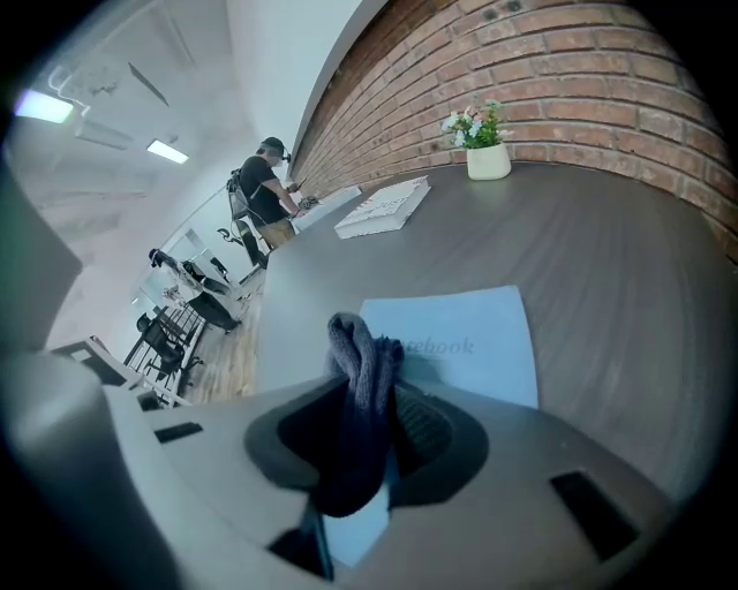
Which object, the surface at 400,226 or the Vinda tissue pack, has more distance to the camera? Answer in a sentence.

I can't tell, because I don't see any Vinda tissue pack.

At which pixel can you see a notebook, and how far away, in centimeters?

473,340, 11.3 cm

Point to a person, then give the depth in centimeters.

271,184, 111.6 cm

Guess how far the surface at 249,362 is from the lens. Answer in a sentence.

The depth is 151.0 cm.

